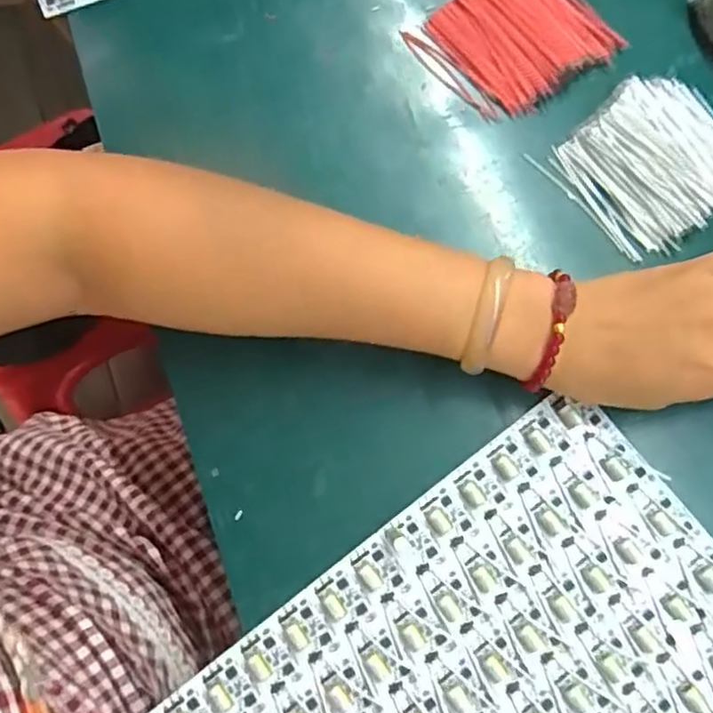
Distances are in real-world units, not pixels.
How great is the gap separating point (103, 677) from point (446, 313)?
0.26 meters

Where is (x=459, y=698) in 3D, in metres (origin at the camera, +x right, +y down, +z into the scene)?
(0.050, 0.165, 0.328)

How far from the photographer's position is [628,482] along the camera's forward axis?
0.36m

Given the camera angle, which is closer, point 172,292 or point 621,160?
point 172,292

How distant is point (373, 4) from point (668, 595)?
0.38 metres

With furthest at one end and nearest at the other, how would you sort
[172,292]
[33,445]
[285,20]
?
1. [33,445]
2. [285,20]
3. [172,292]

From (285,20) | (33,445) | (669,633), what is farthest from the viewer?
(33,445)

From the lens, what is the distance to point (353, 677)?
1.091 ft

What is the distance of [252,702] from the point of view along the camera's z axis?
1.084 feet

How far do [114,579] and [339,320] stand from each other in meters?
0.22

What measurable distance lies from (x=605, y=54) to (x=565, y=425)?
0.760 ft

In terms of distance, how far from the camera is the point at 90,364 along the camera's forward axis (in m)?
0.77

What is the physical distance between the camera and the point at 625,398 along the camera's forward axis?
339 millimetres

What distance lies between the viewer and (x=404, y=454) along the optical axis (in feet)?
1.19

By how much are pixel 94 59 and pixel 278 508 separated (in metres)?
0.30

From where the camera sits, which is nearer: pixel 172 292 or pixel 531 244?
pixel 172 292

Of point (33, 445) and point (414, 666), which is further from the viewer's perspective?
point (33, 445)

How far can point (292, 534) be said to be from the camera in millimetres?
350

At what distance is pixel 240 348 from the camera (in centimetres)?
36.8

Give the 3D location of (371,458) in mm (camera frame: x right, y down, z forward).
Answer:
(8, 54, 362)

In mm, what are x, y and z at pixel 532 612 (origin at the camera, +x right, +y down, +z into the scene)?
(88, 128, 340)

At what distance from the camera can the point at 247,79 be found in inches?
16.82

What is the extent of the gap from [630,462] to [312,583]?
0.583 ft
